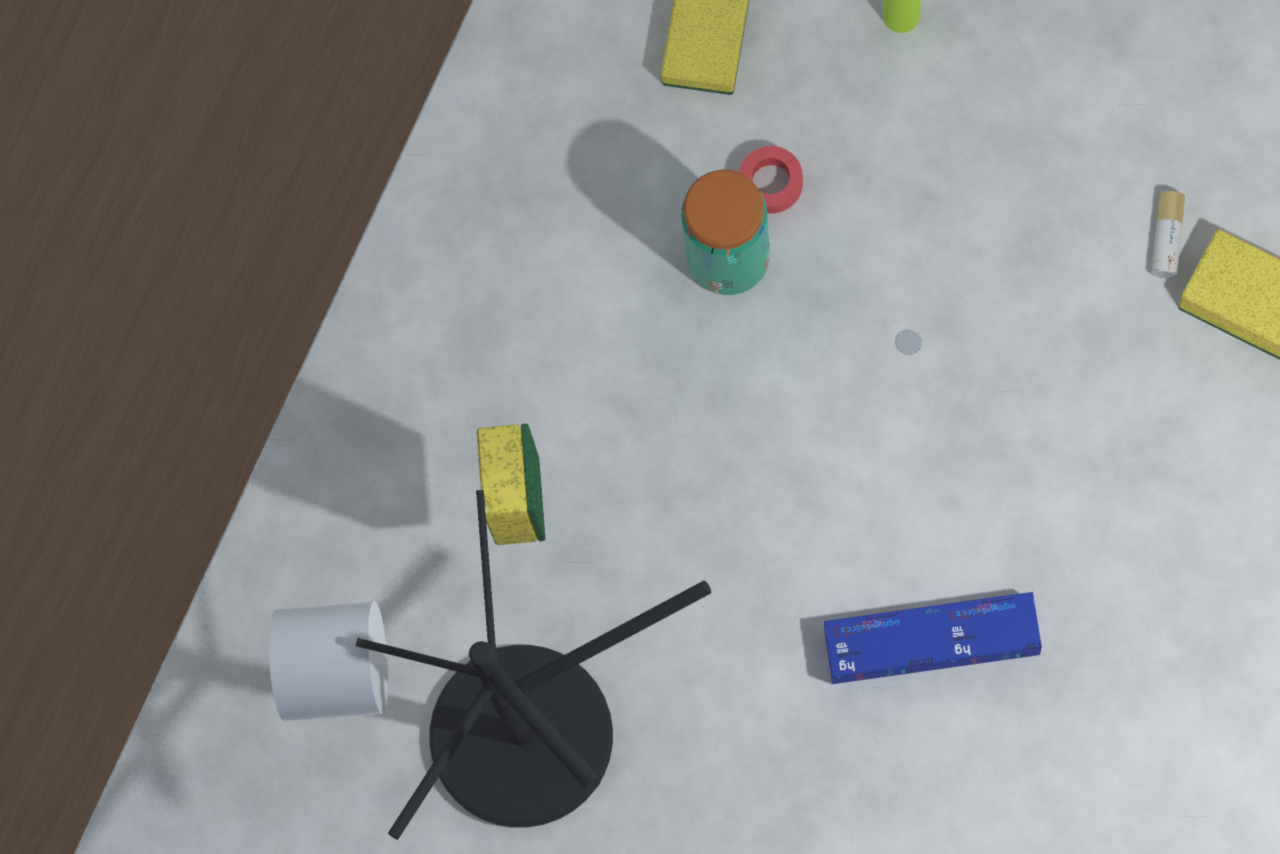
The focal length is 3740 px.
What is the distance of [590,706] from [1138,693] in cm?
44.3

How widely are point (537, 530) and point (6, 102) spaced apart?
1.264 metres

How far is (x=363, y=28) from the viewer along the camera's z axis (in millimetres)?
3954

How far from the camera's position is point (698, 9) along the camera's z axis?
316.4 cm

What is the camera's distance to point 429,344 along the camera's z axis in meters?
3.129

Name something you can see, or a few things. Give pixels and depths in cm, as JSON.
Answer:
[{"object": "box", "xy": [932, 638], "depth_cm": 300.8}, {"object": "jar", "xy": [726, 232], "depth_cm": 299.6}]

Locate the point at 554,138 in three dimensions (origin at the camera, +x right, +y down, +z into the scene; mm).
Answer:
(-72, -244, 3169)

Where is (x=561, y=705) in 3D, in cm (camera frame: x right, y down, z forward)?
(-6.4, 22.6, 303.2)

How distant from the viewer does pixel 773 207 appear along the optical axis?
3126mm

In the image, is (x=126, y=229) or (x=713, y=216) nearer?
(x=713, y=216)

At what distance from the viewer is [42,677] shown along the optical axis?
12.450 feet

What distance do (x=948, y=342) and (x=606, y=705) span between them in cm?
41.6

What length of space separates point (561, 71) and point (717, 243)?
27.7 cm

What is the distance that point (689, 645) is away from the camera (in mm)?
3053

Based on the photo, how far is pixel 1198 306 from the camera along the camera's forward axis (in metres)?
3.067

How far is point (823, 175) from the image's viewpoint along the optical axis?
3.148 m

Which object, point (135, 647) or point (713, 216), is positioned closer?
point (713, 216)
